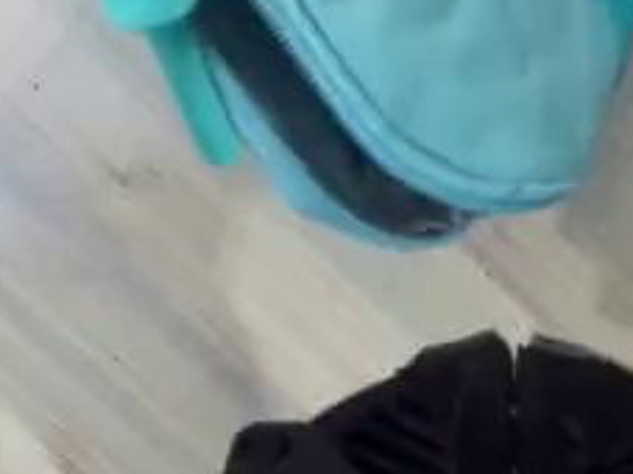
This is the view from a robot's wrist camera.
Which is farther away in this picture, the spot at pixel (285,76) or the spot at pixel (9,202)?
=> spot at pixel (9,202)
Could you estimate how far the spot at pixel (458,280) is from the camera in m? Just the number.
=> 0.323
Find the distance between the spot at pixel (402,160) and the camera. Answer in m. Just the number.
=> 0.212
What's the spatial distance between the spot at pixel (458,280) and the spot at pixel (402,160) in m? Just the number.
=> 0.118
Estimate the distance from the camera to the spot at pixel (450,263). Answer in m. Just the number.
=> 0.321
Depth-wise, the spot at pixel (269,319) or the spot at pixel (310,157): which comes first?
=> spot at pixel (310,157)
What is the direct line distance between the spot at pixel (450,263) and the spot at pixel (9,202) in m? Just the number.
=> 0.155
